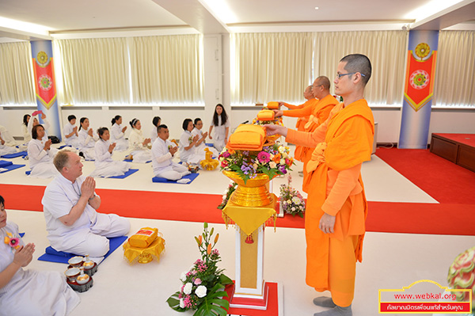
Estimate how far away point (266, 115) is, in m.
2.555
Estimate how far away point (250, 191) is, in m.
2.283
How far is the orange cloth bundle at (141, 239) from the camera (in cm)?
317.0
